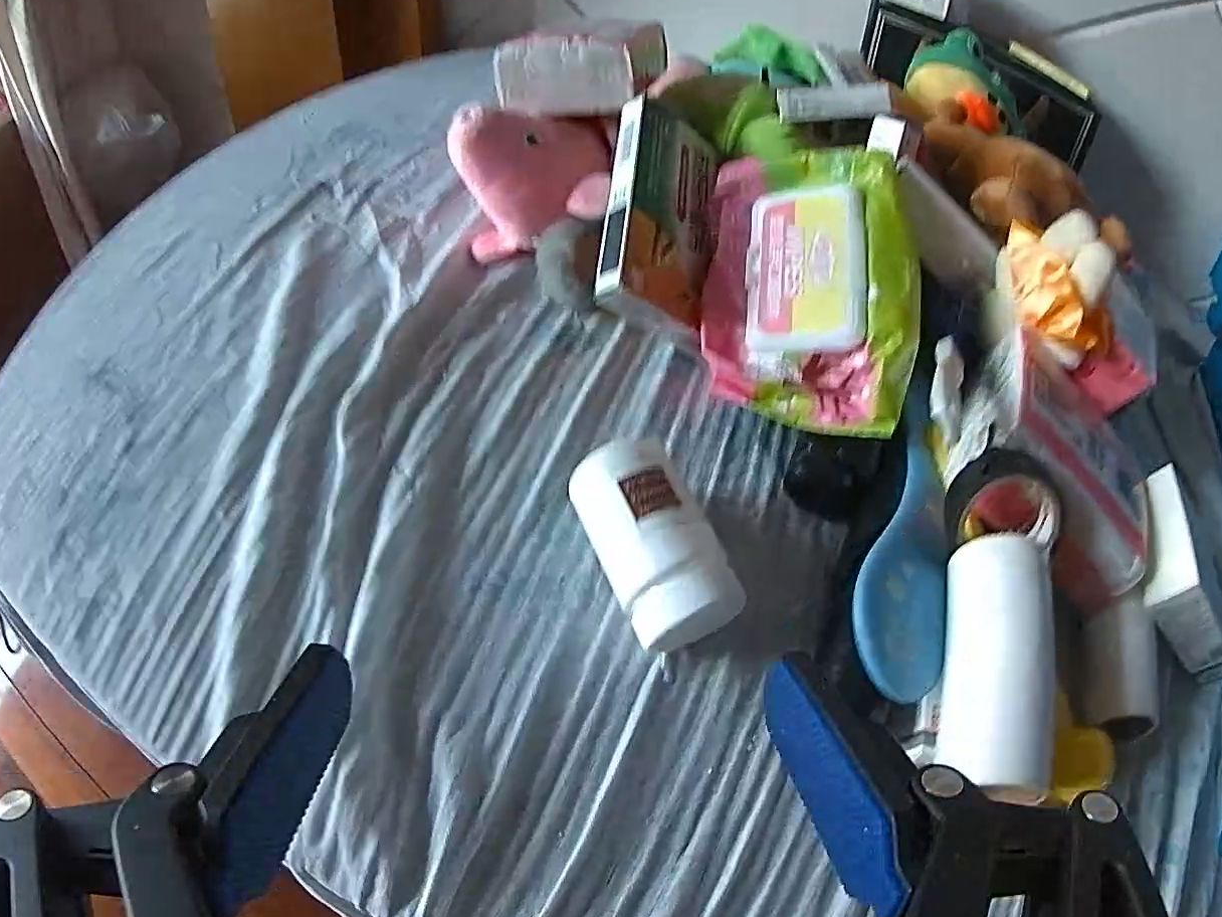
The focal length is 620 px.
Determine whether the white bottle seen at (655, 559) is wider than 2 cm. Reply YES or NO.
YES.
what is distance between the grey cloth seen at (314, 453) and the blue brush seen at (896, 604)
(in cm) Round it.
26 cm.
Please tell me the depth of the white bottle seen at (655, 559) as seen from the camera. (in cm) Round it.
21 cm.
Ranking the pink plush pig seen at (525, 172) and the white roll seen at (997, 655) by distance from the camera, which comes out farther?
The pink plush pig.
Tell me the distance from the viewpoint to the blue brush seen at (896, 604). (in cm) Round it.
20 cm.
